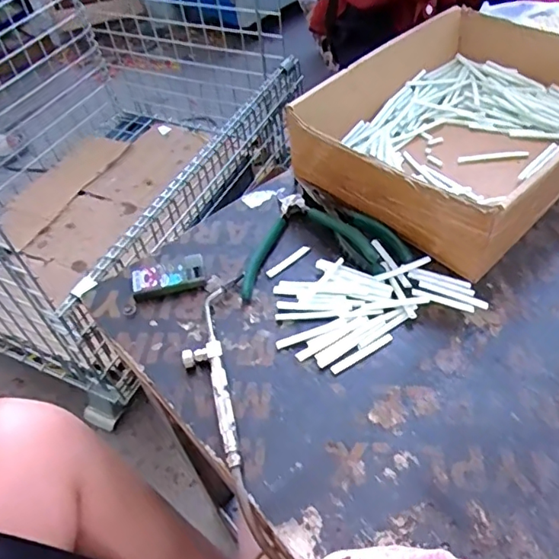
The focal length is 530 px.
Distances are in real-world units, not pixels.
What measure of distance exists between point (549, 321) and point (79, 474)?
411mm

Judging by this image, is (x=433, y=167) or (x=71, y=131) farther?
(x=71, y=131)

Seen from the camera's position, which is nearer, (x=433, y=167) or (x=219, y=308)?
(x=219, y=308)

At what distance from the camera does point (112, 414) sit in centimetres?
104.9

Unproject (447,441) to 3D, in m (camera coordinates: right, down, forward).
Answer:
(0.123, 0.118, 0.386)

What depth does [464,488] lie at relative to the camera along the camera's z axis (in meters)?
0.365

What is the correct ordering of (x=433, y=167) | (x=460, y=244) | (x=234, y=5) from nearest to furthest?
(x=460, y=244), (x=433, y=167), (x=234, y=5)

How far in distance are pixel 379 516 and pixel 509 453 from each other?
10.4 centimetres

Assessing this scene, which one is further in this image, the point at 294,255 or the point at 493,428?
the point at 294,255

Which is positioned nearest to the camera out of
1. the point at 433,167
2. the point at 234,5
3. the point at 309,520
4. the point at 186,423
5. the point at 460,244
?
the point at 309,520

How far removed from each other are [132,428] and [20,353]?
26.8 centimetres

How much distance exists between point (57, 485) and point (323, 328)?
0.246 m

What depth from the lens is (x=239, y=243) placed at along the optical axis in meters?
0.533

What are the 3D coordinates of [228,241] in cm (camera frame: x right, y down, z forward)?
(-5.1, -3.9, 53.6)

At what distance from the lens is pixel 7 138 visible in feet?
4.956

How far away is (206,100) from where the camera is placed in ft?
4.772

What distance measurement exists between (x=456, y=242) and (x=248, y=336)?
0.201 m

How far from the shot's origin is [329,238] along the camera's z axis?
0.522 meters

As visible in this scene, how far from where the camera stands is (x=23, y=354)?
1068 millimetres

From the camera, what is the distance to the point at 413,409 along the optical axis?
0.403m

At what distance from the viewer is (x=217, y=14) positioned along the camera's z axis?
1178mm

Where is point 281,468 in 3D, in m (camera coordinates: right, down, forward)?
(0.002, 0.134, 0.382)

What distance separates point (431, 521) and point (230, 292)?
246 millimetres
